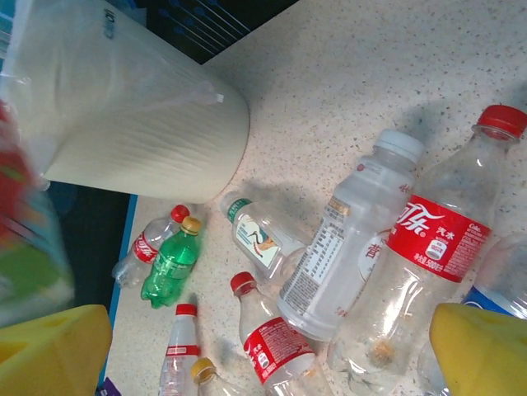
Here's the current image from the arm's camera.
Input: If a finger tracing straight across the picture must touch the green bottle located at (178, 253) before the white-capped bottle located at (365, 206), does it start from the right or left?
Output: Left
Input: If the gripper always grabs whichever remaining object is closest to the camera, would it grab the white-capped bottle located at (365, 206) earlier than the green bottle located at (178, 253)?
Output: Yes
Input: Starting at the white-capped bottle located at (365, 206) in the picture, which direction, left or right, leads horizontally to the green bottle located at (178, 253)?
Output: Left
